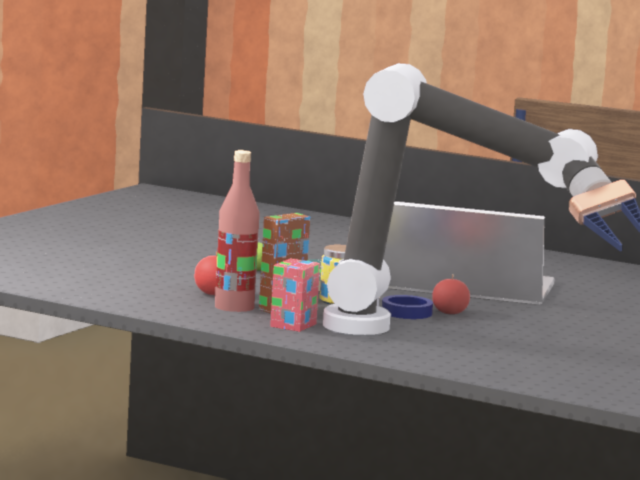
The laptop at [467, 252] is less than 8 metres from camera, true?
Yep.
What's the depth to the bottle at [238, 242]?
4.47 metres.
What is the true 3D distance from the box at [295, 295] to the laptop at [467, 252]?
0.46 metres.
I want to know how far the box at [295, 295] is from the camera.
4.37 metres.
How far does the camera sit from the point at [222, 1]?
7.83 metres.
